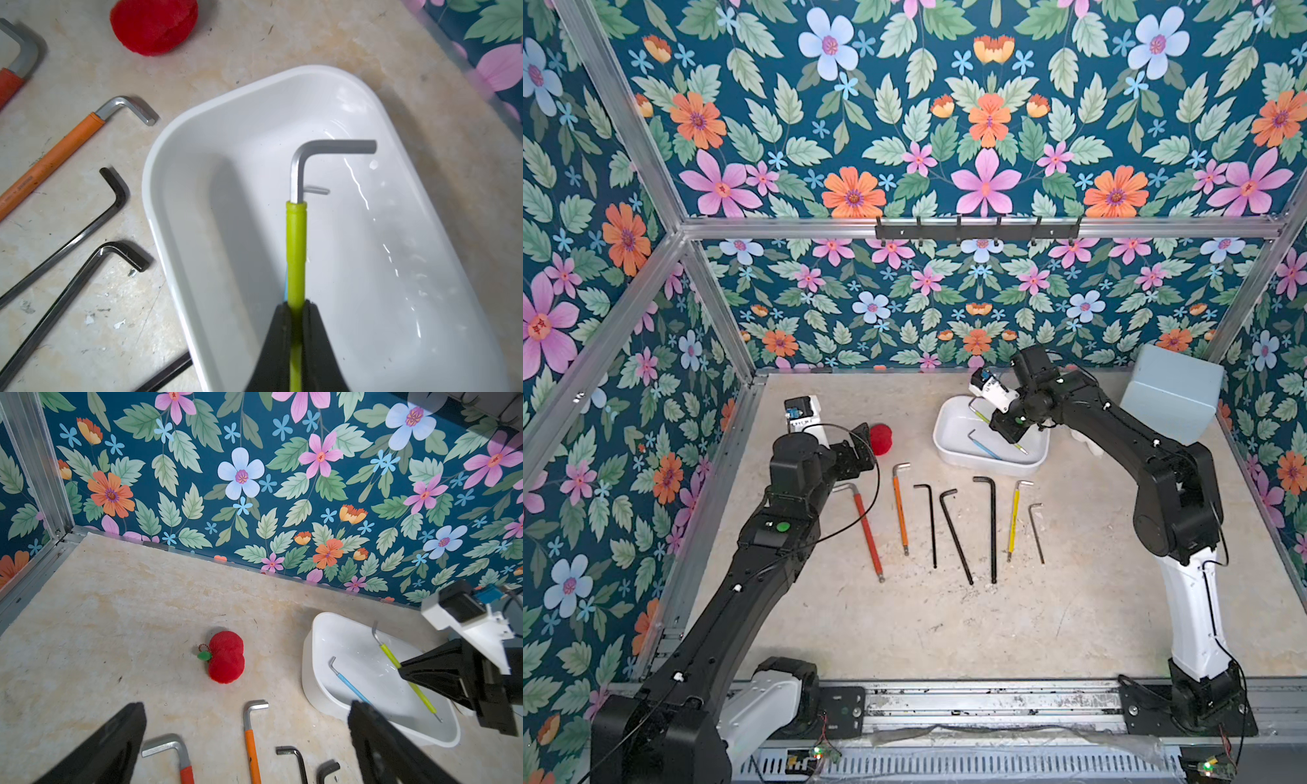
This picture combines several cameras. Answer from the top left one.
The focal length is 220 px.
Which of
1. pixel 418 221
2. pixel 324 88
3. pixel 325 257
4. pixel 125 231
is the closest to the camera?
pixel 418 221

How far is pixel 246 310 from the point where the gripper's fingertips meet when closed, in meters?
0.103

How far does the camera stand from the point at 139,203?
0.209 m

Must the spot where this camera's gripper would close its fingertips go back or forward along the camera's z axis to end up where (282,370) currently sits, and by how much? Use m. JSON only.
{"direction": "back", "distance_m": 0.034}

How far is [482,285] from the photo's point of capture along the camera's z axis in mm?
178

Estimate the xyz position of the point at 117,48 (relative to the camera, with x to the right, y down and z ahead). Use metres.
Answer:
(-0.138, -0.133, 0.229)

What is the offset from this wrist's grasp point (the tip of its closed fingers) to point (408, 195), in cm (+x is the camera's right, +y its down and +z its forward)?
(8.5, -4.9, 3.9)

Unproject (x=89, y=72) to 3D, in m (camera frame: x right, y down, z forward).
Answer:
(-0.161, -0.110, 0.228)

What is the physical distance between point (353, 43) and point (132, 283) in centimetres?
29.7

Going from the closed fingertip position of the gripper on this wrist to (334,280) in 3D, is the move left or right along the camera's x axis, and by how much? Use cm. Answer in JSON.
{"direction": "right", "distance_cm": 5.2}

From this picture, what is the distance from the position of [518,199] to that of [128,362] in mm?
376

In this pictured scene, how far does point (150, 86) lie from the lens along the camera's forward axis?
22.1 cm

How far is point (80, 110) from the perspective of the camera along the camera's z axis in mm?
224

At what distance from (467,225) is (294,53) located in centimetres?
23.0

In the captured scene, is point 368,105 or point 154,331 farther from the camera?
point 154,331

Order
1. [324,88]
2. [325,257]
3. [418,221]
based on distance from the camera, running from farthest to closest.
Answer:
[325,257], [324,88], [418,221]

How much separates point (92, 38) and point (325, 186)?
0.262 metres

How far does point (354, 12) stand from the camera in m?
0.220

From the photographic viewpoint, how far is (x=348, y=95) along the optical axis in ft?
0.497

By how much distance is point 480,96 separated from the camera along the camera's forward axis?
20.3 centimetres

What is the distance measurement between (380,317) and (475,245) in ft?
0.368

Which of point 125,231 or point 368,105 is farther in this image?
point 125,231

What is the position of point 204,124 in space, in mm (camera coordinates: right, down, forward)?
(-37, -46, 155)

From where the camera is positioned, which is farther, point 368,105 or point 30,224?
point 30,224

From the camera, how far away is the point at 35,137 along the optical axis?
224 millimetres

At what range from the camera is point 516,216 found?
0.602 ft
